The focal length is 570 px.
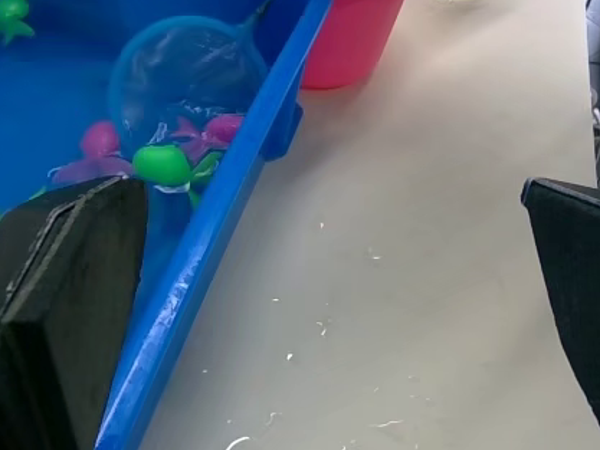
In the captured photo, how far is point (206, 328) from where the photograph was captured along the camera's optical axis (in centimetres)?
24.4

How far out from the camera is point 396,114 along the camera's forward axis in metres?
0.356

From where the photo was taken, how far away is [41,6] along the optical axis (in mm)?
302

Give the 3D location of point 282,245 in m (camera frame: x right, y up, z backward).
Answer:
(-0.008, -0.010, -0.278)

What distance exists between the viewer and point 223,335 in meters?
0.244

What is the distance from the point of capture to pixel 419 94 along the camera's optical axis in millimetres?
375

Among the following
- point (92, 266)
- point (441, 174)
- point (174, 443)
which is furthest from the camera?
point (441, 174)

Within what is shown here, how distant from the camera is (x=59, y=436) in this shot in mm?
65

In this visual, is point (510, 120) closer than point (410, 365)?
No

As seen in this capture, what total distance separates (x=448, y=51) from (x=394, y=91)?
2.96 inches

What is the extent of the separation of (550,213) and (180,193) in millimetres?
187

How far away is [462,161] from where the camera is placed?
340 mm

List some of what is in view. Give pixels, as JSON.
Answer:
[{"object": "net", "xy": [187, 79]}]

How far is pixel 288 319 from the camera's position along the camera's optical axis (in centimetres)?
25.5

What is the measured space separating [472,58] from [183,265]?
31.7 cm

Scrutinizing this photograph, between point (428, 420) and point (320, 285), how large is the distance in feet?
0.251

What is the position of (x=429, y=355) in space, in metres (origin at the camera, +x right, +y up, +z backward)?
(0.058, -0.059, -0.254)

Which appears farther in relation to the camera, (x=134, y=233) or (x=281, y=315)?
(x=281, y=315)
